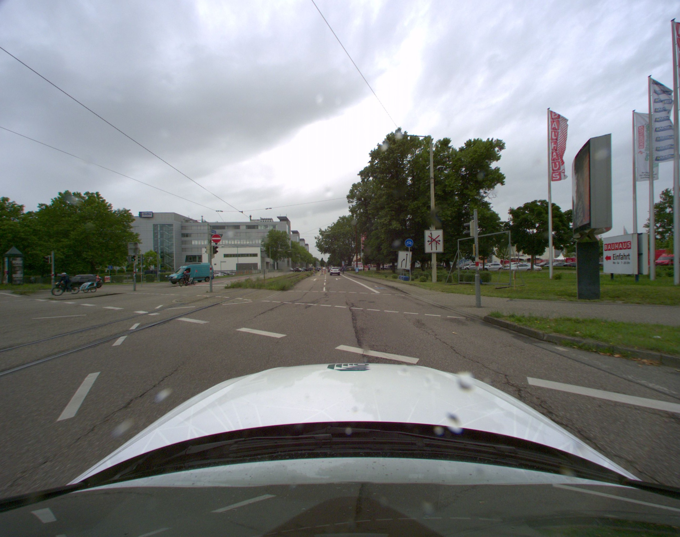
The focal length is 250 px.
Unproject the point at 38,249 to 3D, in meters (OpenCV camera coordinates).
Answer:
(-45.65, -2.60, 37.99)

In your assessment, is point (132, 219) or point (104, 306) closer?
point (104, 306)

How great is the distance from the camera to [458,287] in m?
13.6

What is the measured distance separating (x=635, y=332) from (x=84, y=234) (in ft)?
201

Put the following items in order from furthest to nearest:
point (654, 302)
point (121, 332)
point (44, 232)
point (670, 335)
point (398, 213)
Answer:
point (44, 232) → point (398, 213) → point (654, 302) → point (121, 332) → point (670, 335)

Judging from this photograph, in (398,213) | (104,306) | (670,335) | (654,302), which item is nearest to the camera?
(670,335)

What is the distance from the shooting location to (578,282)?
9935mm

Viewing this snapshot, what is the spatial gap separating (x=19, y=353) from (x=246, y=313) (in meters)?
4.51

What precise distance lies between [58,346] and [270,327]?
13.1 feet

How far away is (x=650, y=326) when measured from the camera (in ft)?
17.0

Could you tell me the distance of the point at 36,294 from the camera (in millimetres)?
20503

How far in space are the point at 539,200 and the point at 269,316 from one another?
34.4 metres

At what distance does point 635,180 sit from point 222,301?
27.9 metres

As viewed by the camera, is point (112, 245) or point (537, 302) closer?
point (537, 302)

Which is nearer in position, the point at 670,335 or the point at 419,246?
the point at 670,335

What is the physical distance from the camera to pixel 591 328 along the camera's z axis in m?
4.84

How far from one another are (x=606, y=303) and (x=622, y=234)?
807 cm

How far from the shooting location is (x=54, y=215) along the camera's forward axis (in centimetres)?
4186

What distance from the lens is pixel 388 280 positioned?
71.9 feet

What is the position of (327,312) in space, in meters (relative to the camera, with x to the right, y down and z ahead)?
(-0.55, 1.45, 8.17)

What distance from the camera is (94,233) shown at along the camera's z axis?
139 ft

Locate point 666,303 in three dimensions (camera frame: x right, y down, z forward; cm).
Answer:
(1022, 115, 807)

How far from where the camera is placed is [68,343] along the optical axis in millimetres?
5201
